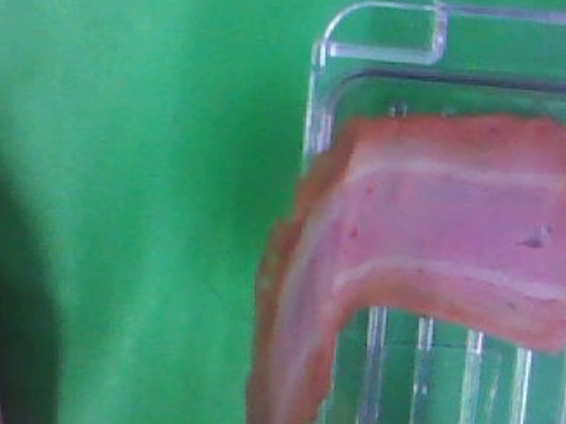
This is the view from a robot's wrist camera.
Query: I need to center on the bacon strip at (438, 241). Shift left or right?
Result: right
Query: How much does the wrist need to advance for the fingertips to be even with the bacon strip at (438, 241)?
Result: 0.065 m forward.
